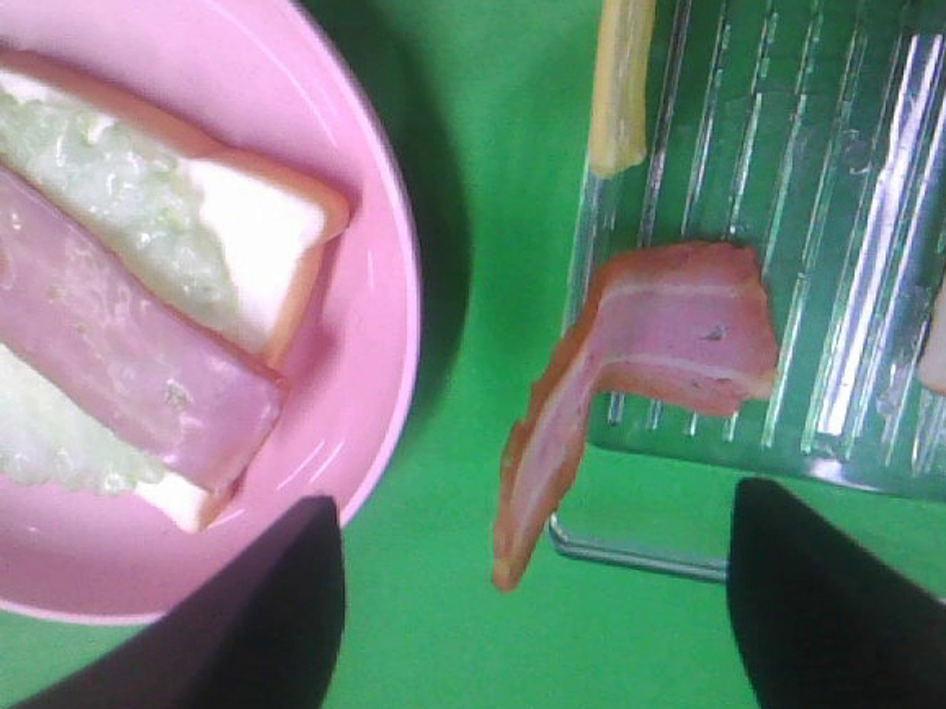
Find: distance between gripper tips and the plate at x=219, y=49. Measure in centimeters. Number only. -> 16.8
